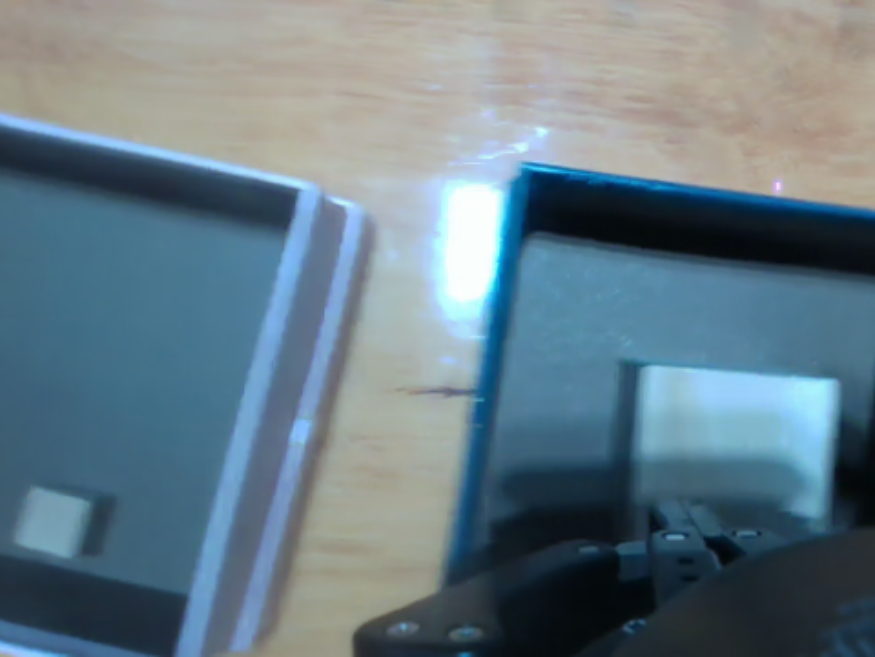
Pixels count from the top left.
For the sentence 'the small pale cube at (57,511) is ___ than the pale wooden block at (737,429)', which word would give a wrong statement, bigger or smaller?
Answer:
bigger
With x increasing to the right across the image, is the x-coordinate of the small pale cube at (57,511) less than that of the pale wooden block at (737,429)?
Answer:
yes
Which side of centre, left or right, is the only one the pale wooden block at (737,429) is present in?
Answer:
right
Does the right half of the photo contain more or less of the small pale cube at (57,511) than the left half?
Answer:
less
